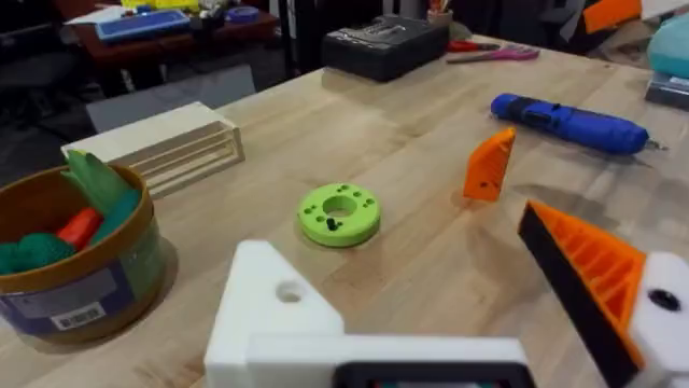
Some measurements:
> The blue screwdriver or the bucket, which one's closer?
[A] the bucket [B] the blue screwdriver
A
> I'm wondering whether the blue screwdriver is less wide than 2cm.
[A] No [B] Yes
A
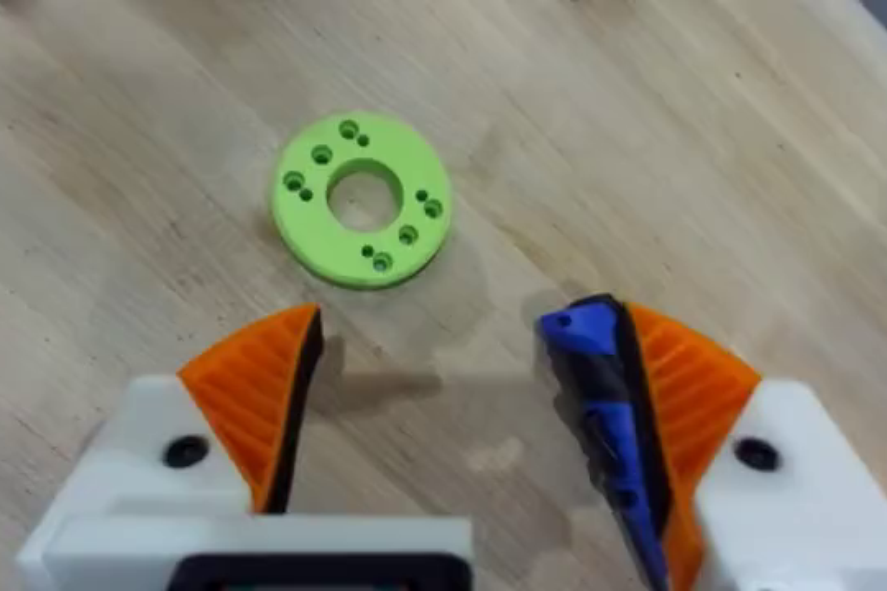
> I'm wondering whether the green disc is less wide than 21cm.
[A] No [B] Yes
B
